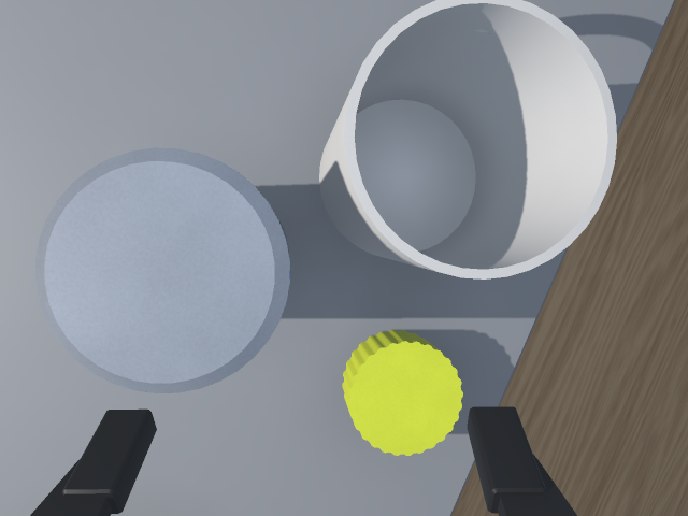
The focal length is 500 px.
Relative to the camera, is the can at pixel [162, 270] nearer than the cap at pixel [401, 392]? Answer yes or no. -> Yes
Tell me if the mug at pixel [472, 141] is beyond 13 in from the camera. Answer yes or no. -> No
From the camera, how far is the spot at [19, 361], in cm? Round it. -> The camera is 24 cm from the spot at [19, 361].
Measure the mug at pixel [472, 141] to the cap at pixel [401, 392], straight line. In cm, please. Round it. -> Close to 13 cm.
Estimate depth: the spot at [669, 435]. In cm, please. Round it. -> Somewhere near 114 cm.
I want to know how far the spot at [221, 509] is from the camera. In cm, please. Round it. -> 26 cm or so.
